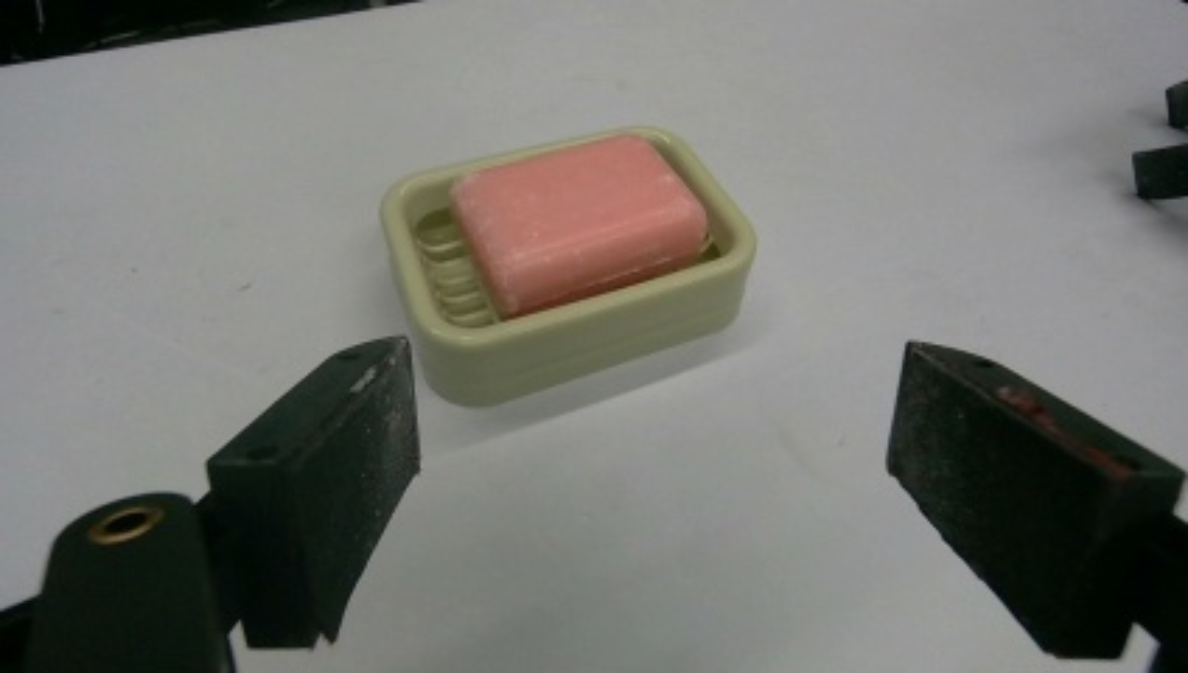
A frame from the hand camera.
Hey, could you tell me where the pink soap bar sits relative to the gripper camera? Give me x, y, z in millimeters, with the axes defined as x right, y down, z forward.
(-5, -39, 197)

